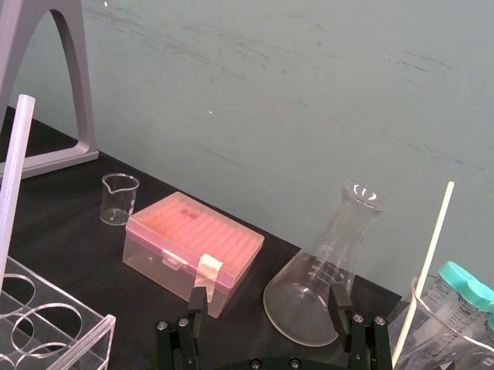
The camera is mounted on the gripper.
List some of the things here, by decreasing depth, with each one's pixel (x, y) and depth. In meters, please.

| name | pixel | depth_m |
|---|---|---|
| small glass beaker | [119, 190] | 0.323 |
| gray plastic stand | [19, 19] | 0.289 |
| pink pipette tip box | [177, 237] | 0.284 |
| glass Erlenmeyer flask | [296, 300] | 0.279 |
| small glass beaker | [431, 343] | 0.242 |
| white plastic rod | [25, 108] | 0.149 |

